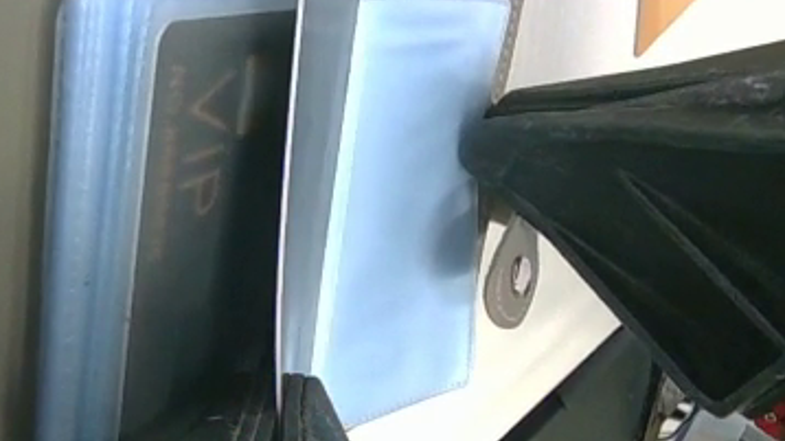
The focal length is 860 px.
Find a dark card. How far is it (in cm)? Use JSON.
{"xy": [213, 185], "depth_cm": 13.4}
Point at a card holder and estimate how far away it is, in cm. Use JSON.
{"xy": [397, 62], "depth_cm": 16.7}
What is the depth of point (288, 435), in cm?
11.1
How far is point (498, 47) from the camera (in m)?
0.195
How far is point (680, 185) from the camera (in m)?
0.170
